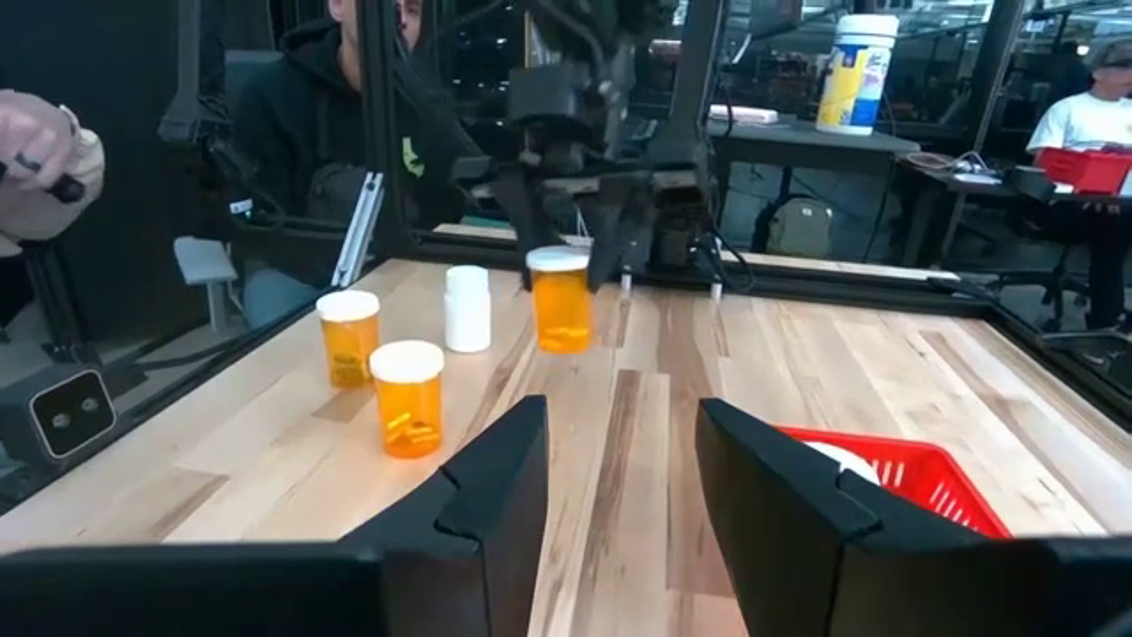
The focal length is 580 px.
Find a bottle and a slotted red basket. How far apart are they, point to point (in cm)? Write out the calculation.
Bottle: at (466, 280), depth ≈ 49.6 cm
Slotted red basket: at (917, 469), depth ≈ 32.0 cm
Difference in the image plane ≈ 31.0 cm
Depth difference = 49.6 - 32.0 = 17.6 cm
Straight-line distance = √(difference in the image plane² + depth difference²) = √(31.0² + 17.6²) = 35.6 cm
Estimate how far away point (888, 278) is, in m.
0.72
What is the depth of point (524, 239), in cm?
41.1
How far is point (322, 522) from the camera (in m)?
0.32
